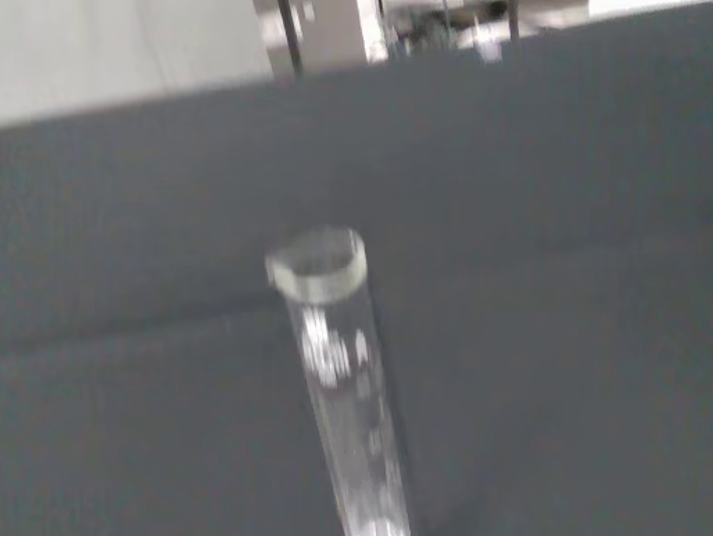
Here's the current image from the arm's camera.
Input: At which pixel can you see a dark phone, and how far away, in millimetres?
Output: Not in this picture.
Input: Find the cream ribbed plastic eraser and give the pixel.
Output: No cream ribbed plastic eraser in view.
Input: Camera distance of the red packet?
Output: Red packet not visible.
